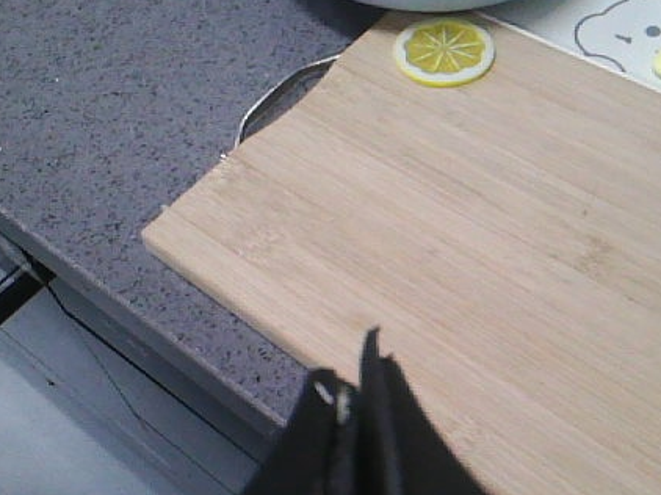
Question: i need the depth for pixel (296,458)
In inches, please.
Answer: ~3.4 inches.

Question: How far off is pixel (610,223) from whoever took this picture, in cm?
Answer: ~37.1 centimeters.

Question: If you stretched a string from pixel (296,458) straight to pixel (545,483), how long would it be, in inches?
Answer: ~9.6 inches.

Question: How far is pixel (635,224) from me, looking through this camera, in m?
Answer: ~0.370 meters.

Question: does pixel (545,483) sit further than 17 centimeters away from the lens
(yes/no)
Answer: Yes.

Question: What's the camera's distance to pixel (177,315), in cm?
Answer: ~37.2 centimeters.

